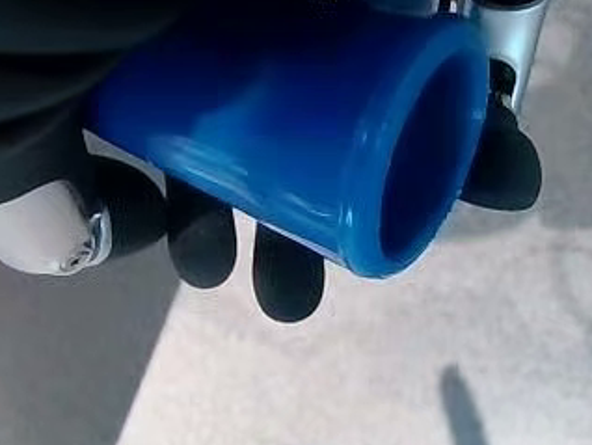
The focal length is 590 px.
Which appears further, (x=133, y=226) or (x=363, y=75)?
(x=133, y=226)

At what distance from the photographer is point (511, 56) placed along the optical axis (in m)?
0.129

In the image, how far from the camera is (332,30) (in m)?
0.087

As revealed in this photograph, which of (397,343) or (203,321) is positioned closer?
(397,343)

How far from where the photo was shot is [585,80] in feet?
1.292

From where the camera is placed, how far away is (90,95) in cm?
10.2

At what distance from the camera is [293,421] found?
0.398 meters

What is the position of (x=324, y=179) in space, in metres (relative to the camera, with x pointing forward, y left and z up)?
(0.079, -0.004, 0.006)

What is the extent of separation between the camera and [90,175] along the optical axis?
103 mm

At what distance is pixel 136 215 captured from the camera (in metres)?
0.118

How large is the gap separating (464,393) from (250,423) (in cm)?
14.9

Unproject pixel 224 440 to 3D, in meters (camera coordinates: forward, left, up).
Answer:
(0.411, 0.051, -0.155)

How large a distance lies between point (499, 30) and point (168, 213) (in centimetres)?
8.0

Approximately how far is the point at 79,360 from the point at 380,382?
244 millimetres

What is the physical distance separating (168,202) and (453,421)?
0.975 feet

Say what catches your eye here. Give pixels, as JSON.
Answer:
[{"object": "blue grip", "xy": [302, 127]}]

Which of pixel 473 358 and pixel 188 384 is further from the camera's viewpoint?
pixel 188 384

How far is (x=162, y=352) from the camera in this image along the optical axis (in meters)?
0.446
